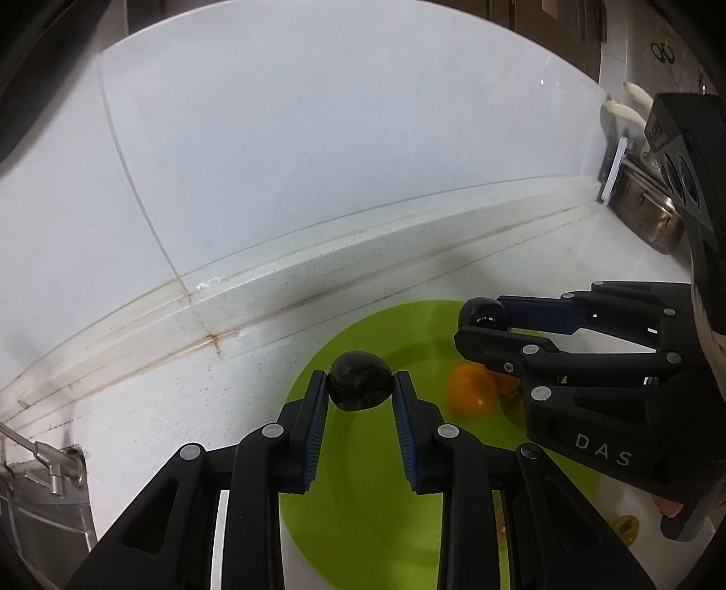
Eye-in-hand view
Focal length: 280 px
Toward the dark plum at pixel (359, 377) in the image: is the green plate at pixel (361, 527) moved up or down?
up
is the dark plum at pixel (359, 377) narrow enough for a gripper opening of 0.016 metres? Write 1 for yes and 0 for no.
0
